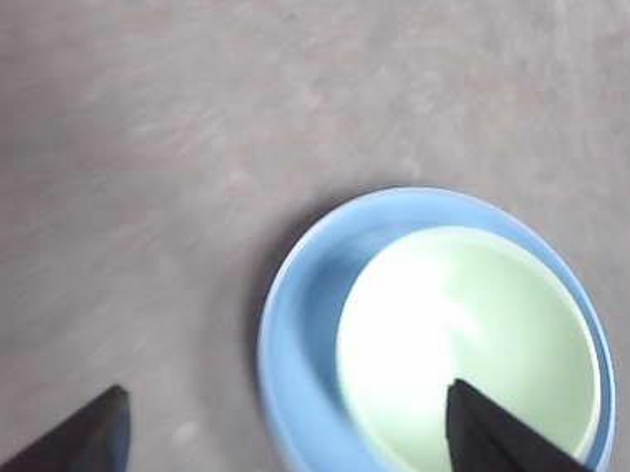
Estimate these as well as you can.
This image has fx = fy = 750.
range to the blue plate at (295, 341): 404 mm
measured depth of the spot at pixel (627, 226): 505 mm
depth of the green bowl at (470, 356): 437 mm
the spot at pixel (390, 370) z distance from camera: 422 mm
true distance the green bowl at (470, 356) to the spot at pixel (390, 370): 50 mm
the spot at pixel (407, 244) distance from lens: 396 mm
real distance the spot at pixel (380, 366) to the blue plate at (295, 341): 52 mm
